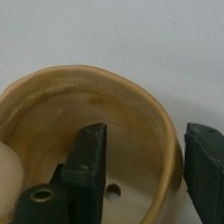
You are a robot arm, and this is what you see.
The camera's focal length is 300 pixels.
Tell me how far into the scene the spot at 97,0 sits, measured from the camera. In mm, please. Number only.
238

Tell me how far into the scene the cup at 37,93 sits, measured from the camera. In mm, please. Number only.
95

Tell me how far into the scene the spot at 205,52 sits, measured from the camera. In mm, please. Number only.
187

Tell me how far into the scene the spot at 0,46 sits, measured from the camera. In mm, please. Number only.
247

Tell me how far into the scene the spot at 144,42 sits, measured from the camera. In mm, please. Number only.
205

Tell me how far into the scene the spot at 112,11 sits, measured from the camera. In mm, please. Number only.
227

